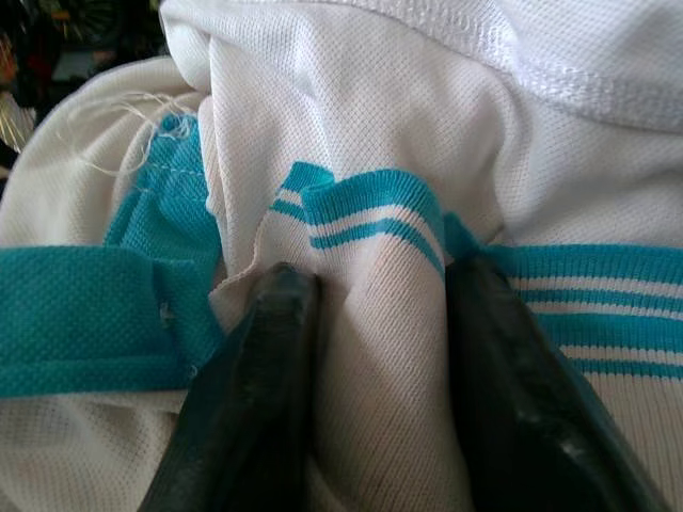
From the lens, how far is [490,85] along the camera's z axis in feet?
0.279

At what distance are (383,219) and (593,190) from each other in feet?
0.139

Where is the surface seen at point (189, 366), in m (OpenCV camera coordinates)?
(-0.029, 0.022, 0.083)

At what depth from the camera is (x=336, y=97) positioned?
0.284 ft

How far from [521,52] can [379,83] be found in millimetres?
26

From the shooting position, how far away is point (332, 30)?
3.44 inches

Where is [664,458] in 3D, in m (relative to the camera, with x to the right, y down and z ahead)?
(0.067, 0.043, 0.090)

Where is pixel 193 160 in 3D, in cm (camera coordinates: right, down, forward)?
(-3.6, -2.2, 10.7)

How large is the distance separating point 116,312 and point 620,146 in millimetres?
93

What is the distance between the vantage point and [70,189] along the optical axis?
110 millimetres

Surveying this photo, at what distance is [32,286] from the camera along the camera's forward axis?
6.9 centimetres

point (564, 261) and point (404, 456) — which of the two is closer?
point (404, 456)

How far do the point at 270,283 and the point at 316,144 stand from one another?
32 millimetres

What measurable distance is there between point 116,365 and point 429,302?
0.054m

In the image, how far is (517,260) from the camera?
89 mm

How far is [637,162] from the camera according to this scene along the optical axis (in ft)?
0.263

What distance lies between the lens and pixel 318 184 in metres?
0.093

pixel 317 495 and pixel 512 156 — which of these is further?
pixel 512 156

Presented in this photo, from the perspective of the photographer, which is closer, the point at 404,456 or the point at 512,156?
the point at 404,456

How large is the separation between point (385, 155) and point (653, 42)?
4.5 cm

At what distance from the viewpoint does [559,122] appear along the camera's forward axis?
0.079 metres
